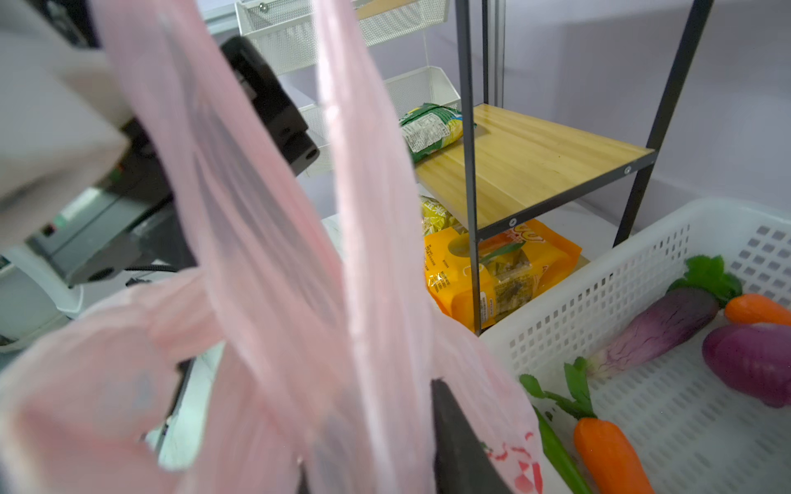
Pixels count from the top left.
- Suppose the lens faces south horizontally: is the carrot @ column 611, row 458 more to the west or east of the image centre?
A) east
B) west
- B
- A person stands in front of the camera, facing it. Which of their hands, left or right, is farther from the carrot?
A) right
B) left
- A
- Tearing strips off a print of this image starting at its bottom, which of the carrot or the eggplant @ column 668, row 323 is torn away first?
A) the carrot
B) the eggplant
- A
